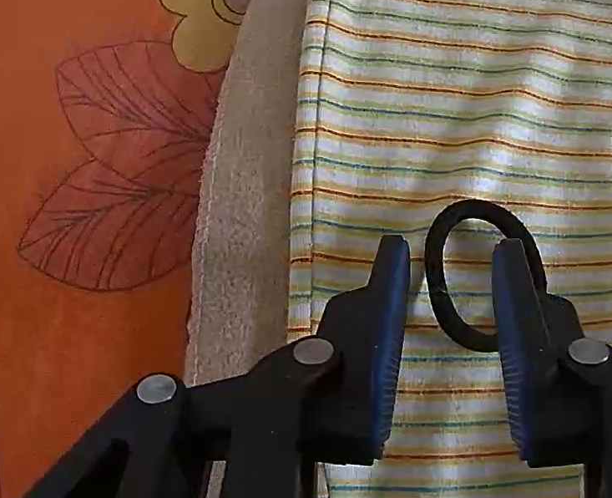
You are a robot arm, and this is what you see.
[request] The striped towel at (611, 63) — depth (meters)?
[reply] That's 0.147 meters.
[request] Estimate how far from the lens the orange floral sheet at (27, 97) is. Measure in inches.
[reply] It's about 6.7 inches away.
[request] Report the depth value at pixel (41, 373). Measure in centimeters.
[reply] Around 15.1 centimeters.
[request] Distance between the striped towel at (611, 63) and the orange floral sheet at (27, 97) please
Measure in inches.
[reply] Just about 8.5 inches.
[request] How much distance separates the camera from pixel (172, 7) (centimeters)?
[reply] It's about 17.6 centimeters away.
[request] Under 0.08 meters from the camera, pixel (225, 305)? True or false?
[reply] False.
